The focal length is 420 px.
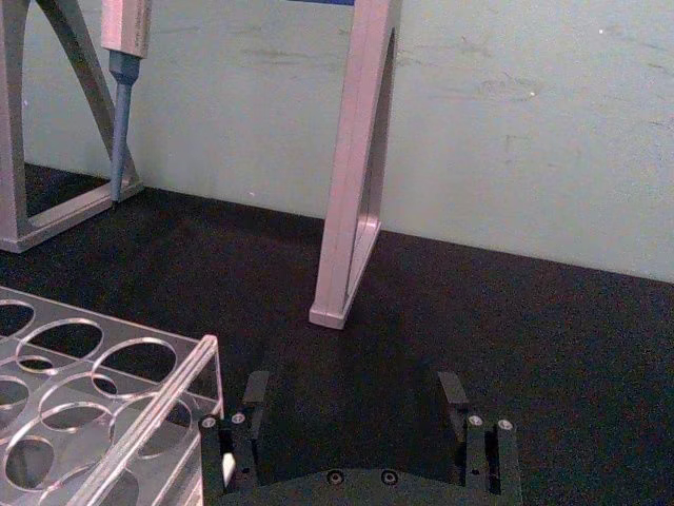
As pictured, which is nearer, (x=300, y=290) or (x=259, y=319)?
(x=259, y=319)

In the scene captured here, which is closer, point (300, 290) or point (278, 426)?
point (278, 426)

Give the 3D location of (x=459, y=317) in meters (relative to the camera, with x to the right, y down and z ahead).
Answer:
(0.099, 0.051, 0.327)

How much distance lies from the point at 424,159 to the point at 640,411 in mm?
263

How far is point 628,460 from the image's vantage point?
22.8 centimetres

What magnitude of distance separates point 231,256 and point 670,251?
1.363ft

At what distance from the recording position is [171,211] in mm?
443

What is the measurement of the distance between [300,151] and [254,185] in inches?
2.74

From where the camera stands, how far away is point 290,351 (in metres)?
0.278

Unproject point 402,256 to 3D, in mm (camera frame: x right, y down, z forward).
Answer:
(66, 3, 402)

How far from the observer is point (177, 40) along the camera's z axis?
0.412 meters

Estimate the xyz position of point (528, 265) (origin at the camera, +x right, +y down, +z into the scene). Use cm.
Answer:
(19.2, 1.2, 40.9)

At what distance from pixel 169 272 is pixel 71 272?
0.249 feet

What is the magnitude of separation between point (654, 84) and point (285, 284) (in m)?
0.343

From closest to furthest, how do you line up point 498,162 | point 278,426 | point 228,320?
point 278,426, point 228,320, point 498,162

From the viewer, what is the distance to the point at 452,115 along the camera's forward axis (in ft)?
1.259

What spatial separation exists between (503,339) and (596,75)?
234 mm

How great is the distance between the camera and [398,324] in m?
0.314

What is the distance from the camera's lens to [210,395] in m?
0.182

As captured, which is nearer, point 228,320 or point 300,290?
point 228,320

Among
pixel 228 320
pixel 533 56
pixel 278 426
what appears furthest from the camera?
pixel 533 56

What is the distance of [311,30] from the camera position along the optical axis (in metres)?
0.381

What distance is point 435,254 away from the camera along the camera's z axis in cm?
41.2
